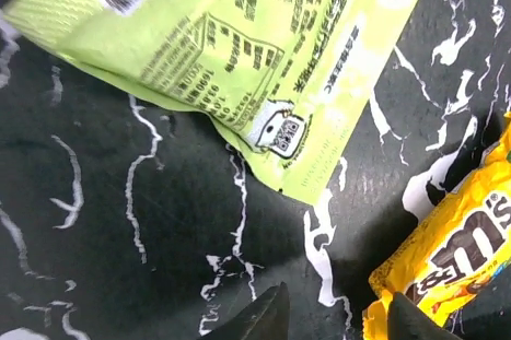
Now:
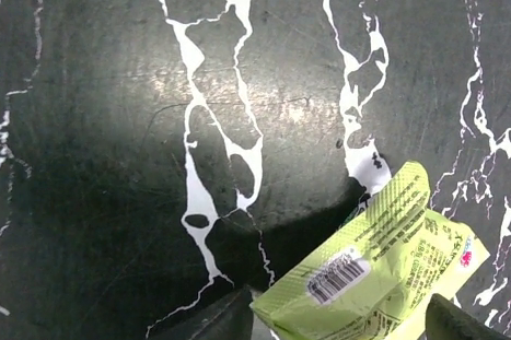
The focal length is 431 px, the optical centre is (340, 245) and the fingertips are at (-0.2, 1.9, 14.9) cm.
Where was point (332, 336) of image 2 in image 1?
[158, 62]
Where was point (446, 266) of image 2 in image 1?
out of view
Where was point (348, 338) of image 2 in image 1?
[184, 63]
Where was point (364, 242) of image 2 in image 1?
out of view
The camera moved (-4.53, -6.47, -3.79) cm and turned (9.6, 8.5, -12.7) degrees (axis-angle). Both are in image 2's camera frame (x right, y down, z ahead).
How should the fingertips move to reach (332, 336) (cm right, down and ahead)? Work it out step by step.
Match in image 1: (158, 62)
Lens distortion: small
With the camera's turn undone = (158, 62) rotated by (-9.6, -8.5, 12.7) degrees = (131, 91)
Parallax in y = 91 - 336 = -245 px
Pixels from centre = 91 - 245 = -154 px
Depth = (focal length * move down - pixels from centre * move ahead) / parallax = (431 * (-6.47) - (-154) * (-3.79)) / (-245) = (-2788.57 - 583.66) / (-245) = -3372.23 / (-245) = 13.8 cm
Right of the camera = (x - centre x) * depth / focal length = (332 - 340) * 13.8 / 431 = -0.3 cm
Down from the camera = (y - centre y) * depth / focal length = (336 - 245) * 13.8 / 431 = 2.9 cm
Offset = (right, down, depth) - fingertips = (-0.3, 2.9, 13.8) - (-0.2, 1.9, 14.9) = (-0.1, 1.0, -1.1) cm
Between the fingers? yes
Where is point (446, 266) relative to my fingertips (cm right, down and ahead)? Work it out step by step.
Match in image 1: out of view, so can't triangulate
Depth by eye: about 17.5 cm
Right of the camera = (x - centre x) * depth / focal length = (446 - 340) * 17.5 / 431 = 4.3 cm
Down from the camera = (y - centre y) * depth / focal length = (266 - 245) * 17.5 / 431 = 0.9 cm
Offset = (right, down, depth) - fingertips = (4.3, 0.9, 17.5) - (-0.2, 1.9, 14.9) = (4.5, -1.0, 2.6) cm
Between the fingers? no
